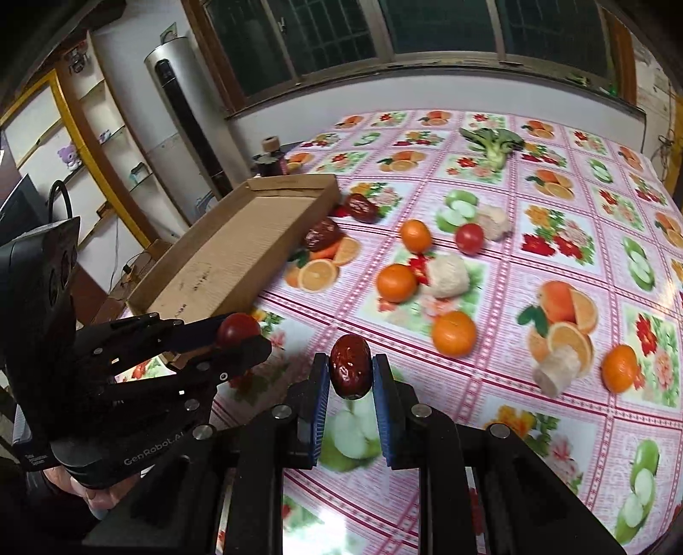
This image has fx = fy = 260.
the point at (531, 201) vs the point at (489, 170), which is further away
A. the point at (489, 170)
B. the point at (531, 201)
A
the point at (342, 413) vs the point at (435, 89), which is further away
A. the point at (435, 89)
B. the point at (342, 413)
A
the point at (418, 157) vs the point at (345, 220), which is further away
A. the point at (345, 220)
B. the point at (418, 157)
B
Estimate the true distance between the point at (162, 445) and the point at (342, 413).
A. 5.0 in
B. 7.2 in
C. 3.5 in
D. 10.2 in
A
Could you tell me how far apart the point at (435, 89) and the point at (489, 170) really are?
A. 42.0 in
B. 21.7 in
A
